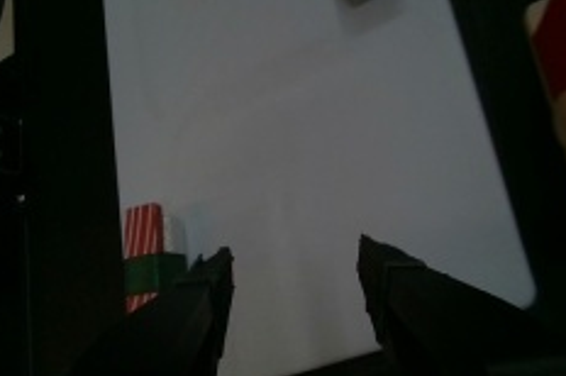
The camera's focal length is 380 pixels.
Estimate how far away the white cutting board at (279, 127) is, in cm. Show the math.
Physical span ~ 26.5 cm
Edges: (121, 175), (469, 71)
Span in the image = sqrt((469 - 121)**2 + (175 - 71)**2) = 363 px
Depth = focal length * physical span / span in the image = 380 * 26.5 / 363 = 27.7 cm
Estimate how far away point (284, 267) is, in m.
0.263
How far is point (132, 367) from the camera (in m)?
0.076
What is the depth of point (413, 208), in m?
0.245
